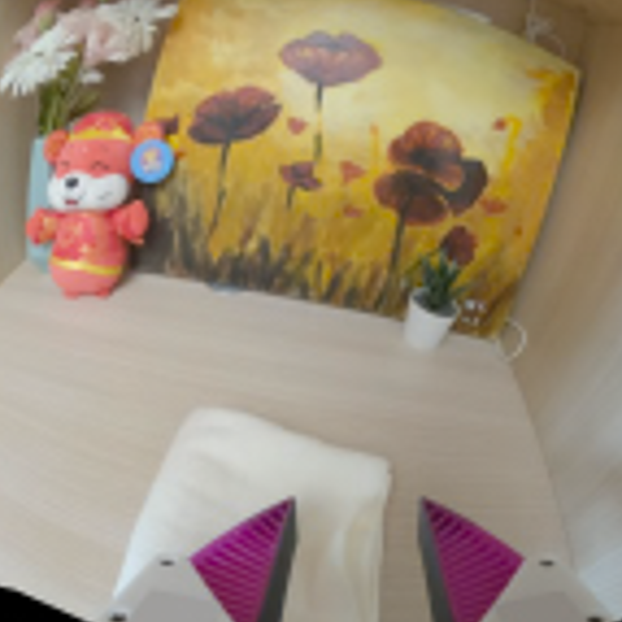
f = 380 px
Input: Please compute the straight-line distance between the spot at pixel [167, 406] and the spot at pixel [441, 215]. [millimetres] Leave out the unit.
Output: 351
Input: depth of the spot at pixel [515, 319]
[millimetres] Leave out the unit.
Output: 450
Input: Report the depth value at the spot at pixel [389, 345]. [millimetres] Leave out the unit.
Output: 432
Input: what's the real distance the spot at pixel [450, 498] to the spot at pixel [515, 319]
[millimetres] Leave out the unit.
Output: 273
Input: From this vantage point, how far off is the spot at pixel [254, 232], in millimetres? Leave out the unit.
Output: 439
Input: Is the spot at pixel [450, 498] in front of the spot at pixel [441, 215], as seen from the camera? Answer yes or no.
Output: Yes.
Input: From this vantage point, how far off is the spot at pixel [250, 441], in millimetres? Leave out the unit.
Output: 245
